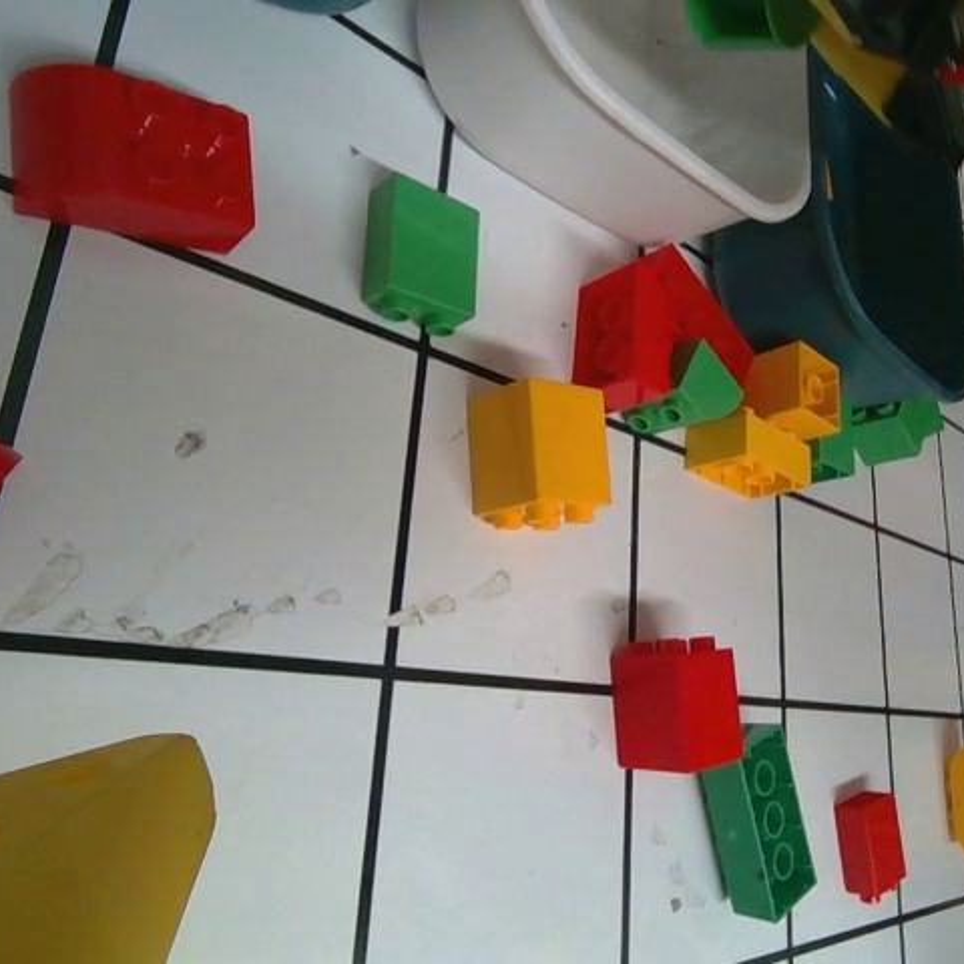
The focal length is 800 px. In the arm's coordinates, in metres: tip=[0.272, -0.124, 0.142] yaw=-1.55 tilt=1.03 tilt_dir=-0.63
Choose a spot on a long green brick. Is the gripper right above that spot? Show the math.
Long green brick: at (764, 824)
Going straight down, the gripper lands at: (189, 747)
Gap right in the image ≈ 0.199 m
Gap up in the image ≈ -0.030 m
Image right, in the arm's axes = (cos(yaw), sin(yaw)) = (cos(-1.55), sin(-1.55)) = (0.021, -1.000)
Image up, in the arm's axes = (-sin(yaw), cos(yaw)) = (1.000, 0.021)
Move = gap right * image right + gap up * image up = 0.199 * (0.021, -1.000) + (-0.030) * (1.000, 0.021) = (-0.026, -0.200) m
New position = tip + move = (0.272, -0.124) + (-0.026, -0.200) = (0.246, -0.324) m
Distance to move = sqrt((-0.026)^2 + (-0.200)^2) = 0.202 m
Lined up (within 0.02 m)? 0.202 >= 0.02, so no
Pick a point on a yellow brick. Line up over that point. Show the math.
Yellow brick: at (539, 452)
Going straight down, the gripper lands at: (189, 747)
Gap right in the image ≈ 0.076 m
Gap up in the image ≈ 0.082 m
Image right, in the arm's axes = (cos(yaw), sin(yaw)) = (cos(-1.55), sin(-1.55)) = (0.021, -1.000)
Image up, in the arm's axes = (-sin(yaw), cos(yaw)) = (1.000, 0.021)
Move = gap right * image right + gap up * image up = 0.076 * (0.021, -1.000) + 0.082 * (1.000, 0.021) = (0.084, -0.074) m
New position = tip + move = (0.272, -0.124) + (0.084, -0.074) = (0.356, -0.198) m
Distance to move = sqrt(0.084^2 + (-0.074)^2) = 0.112 m
Already lined up (within 0.02 m)? 0.112 >= 0.02, so no
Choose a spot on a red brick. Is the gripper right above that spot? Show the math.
Red brick: at (677, 703)
Going straight down, the gripper lands at: (189, 747)
Gap right in the image ≈ 0.141 m
Gap up in the image ≈ 0.012 m
Image right, in the arm's axes = (cos(yaw), sin(yaw)) = (cos(-1.55), sin(-1.55)) = (0.021, -1.000)
Image up, in the arm's axes = (-sin(yaw), cos(yaw)) = (1.000, 0.021)
Move = gap right * image right + gap up * image up = 0.141 * (0.021, -1.000) + 0.012 * (1.000, 0.021) = (0.015, -0.141) m
New position = tip + move = (0.272, -0.124) + (0.015, -0.141) = (0.287, -0.265) m
Distance to move = sqrt(0.015^2 + (-0.141)^2) = 0.142 m
Lined up (within 0.02 m)? 0.142 >= 0.02, so no
